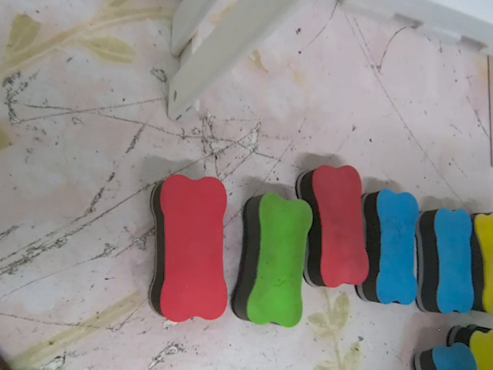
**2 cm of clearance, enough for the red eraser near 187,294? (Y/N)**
N

